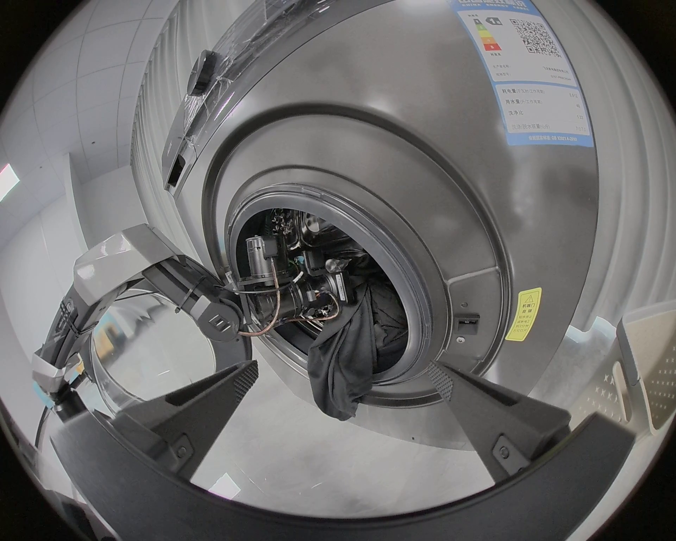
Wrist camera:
Operator: Pick the nearer of the spot at 261,186 and the spot at 486,230. Answer in JSON.
Robot: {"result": "spot at 486,230"}
Operator: Length of the straight line joining the spot at 391,349 and the spot at 437,231? Measure in centimetres. Roughly is fine. Answer in JSON.
Robot: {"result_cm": 23}
Operator: Let me know the depth of the spot at 478,150. Measure in centimetres. Roughly is fine. Answer in JSON.
Robot: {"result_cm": 7}
Operator: What's the 3D distance the spot at 279,120 to the spot at 478,150? Measure in centimetres. Roughly is fine. Answer in JSON.
Robot: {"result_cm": 15}
Operator: Find the distance between the spot at 391,349 and the camera. Measure in centimetres. Roughly is fine. Answer in JSON.
Robot: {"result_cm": 28}
Operator: Camera distance of the spot at 279,120? Measure in centimetres. Roughly is fine. Answer in JSON.
Robot: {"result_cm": 12}
Operator: distance the spot at 261,186 and the spot at 491,322
Measure in centimetres. Roughly is fine. Answer in JSON.
Robot: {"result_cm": 26}
